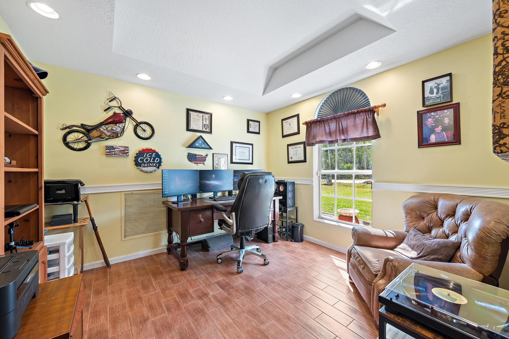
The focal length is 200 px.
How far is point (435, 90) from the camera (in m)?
2.05
